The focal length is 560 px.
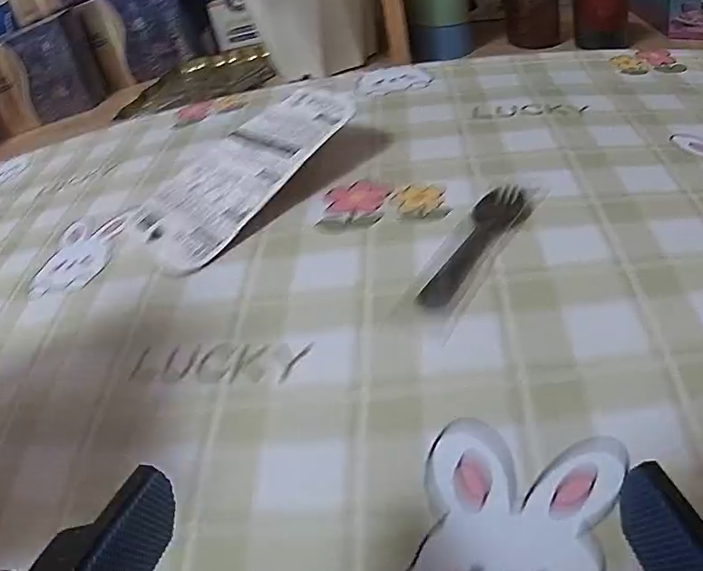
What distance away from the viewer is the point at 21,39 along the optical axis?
0.70m

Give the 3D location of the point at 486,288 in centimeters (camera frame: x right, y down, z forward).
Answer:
(6.5, 0.1, 26.3)

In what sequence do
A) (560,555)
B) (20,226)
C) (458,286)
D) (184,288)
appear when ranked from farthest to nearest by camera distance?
1. (20,226)
2. (184,288)
3. (458,286)
4. (560,555)

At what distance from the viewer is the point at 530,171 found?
337 mm

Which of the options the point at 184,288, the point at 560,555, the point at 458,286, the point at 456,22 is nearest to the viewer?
the point at 560,555

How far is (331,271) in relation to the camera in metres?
0.30

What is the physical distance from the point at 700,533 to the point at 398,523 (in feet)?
0.41

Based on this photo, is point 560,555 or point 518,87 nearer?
point 560,555

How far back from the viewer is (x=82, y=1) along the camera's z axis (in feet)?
2.31

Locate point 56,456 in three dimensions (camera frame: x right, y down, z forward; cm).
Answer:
(-14.4, 7.9, 23.4)

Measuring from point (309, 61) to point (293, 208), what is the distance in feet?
1.06

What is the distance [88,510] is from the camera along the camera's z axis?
208 mm

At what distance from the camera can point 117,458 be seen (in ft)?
0.75

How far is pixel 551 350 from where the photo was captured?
0.744 ft

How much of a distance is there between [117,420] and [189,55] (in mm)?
693

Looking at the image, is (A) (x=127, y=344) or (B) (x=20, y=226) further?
(B) (x=20, y=226)

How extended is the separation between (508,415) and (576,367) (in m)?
0.04

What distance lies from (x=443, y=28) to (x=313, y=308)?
1.429 feet

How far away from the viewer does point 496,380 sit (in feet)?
0.73

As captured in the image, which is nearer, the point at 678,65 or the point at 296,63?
the point at 678,65

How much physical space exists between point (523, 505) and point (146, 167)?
0.41 metres

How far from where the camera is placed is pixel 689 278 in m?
0.24

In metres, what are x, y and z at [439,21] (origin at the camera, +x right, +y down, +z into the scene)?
(0.092, -0.294, 0.566)
